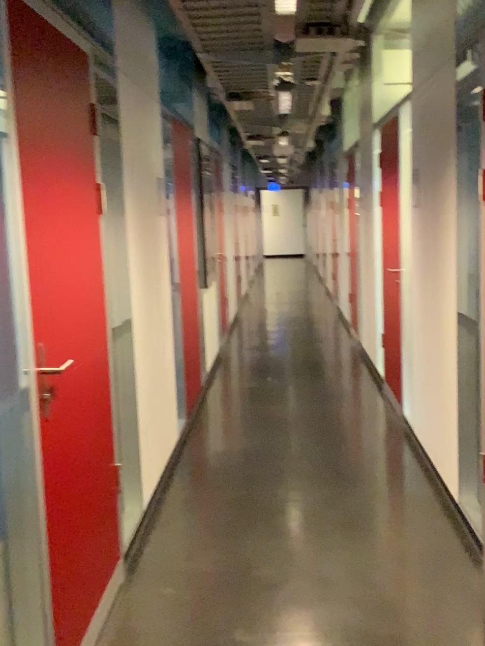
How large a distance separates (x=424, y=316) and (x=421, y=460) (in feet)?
2.70

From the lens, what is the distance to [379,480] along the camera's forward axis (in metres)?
4.40

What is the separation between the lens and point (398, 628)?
2.85 m

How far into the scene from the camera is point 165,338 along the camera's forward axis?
4876 millimetres

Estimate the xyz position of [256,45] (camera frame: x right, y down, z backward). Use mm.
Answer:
(78, -1463, -4241)

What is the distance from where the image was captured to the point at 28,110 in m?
2.35

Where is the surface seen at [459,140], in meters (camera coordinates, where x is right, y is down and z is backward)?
(0.92, -0.77, -3.39)

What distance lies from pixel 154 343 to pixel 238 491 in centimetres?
93

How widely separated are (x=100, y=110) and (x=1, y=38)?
1.21 meters

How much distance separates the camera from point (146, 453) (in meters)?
4.20

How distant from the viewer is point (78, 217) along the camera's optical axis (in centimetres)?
281

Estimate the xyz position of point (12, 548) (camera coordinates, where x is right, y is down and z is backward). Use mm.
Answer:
(-636, 627, -2281)

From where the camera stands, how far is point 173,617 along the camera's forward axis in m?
3.02

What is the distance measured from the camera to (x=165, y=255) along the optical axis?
4.95 m

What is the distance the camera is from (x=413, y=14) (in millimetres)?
4449

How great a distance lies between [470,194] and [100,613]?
2152 mm
